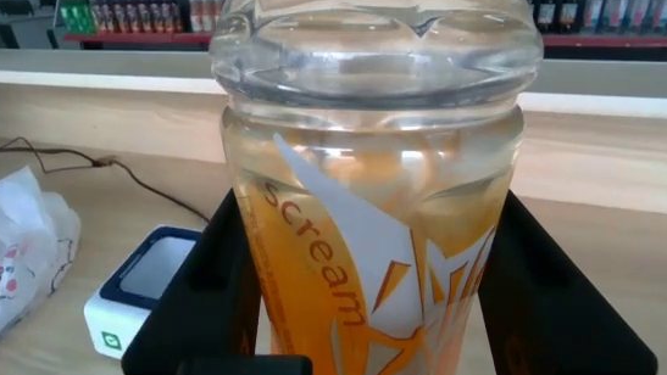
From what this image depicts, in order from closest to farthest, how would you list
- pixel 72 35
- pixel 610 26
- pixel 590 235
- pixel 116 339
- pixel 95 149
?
pixel 116 339
pixel 590 235
pixel 95 149
pixel 610 26
pixel 72 35

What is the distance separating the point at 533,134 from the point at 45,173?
0.696 meters

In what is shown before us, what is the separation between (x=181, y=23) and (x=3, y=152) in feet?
4.858

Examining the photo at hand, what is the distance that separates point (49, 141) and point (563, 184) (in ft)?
2.766

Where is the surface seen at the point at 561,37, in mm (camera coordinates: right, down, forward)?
(849, -560, 1454)

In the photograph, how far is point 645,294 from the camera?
0.344 m

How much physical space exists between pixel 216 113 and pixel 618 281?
1.680ft

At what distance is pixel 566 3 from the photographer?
1433mm

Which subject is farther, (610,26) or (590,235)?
(610,26)

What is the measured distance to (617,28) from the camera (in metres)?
1.423

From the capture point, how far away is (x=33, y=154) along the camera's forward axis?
0.678 m

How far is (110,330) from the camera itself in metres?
0.289

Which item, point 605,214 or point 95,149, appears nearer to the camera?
point 605,214

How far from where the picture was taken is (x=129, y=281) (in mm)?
307

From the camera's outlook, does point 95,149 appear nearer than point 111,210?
No

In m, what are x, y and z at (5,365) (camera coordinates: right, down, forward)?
(-0.264, 0.144, 0.320)

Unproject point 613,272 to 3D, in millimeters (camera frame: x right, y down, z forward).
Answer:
(263, 80, 367)

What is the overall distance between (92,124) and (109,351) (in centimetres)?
49.6

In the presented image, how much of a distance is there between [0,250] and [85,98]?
319 millimetres

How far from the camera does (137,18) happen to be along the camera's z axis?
193.5cm

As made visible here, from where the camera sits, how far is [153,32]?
1959 mm

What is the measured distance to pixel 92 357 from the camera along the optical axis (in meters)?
0.322

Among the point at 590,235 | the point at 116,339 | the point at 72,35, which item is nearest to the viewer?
the point at 116,339
